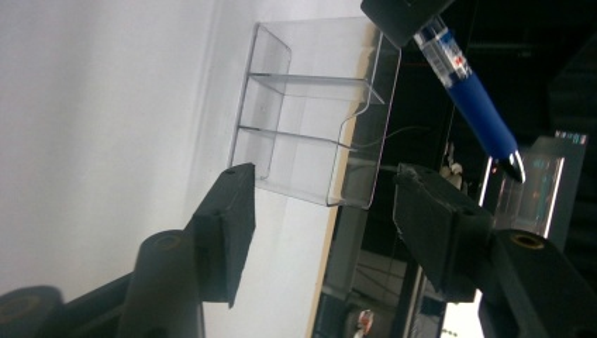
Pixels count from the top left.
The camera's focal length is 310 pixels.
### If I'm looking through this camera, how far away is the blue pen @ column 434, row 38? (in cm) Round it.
12 centimeters

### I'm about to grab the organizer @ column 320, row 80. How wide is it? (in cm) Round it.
12 centimeters

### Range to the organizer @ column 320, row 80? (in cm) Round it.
21 centimeters

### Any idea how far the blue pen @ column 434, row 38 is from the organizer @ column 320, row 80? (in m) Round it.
0.10 meters

